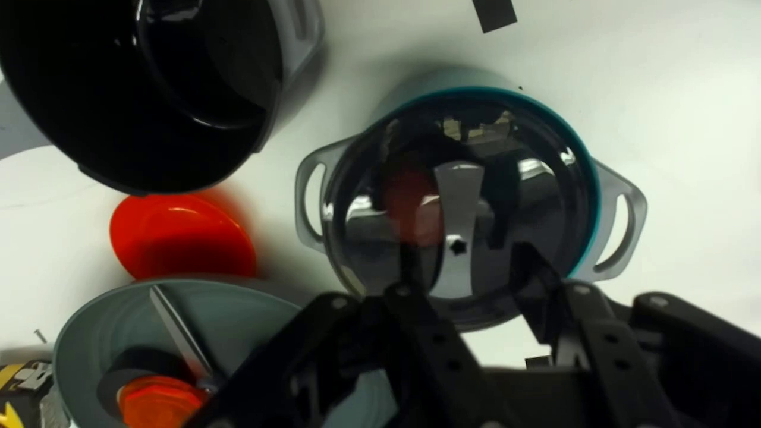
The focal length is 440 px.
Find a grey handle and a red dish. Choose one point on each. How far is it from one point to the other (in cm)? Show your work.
Grey handle: at (458, 232), depth ≈ 17.5 cm
Red dish: at (178, 238), depth ≈ 28.3 cm
Gap in the image plane ≈ 16.3 cm
Depth gap = 28.3 − 17.5 = 10.8 cm
Distance = √(gap in the image plane² + depth gap²) = √(16.3² + 10.8²) = 19.6 cm
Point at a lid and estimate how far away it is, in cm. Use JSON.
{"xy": [534, 208], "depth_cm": 17.4}
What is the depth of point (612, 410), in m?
0.074
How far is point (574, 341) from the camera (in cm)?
10.4
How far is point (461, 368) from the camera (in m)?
0.088
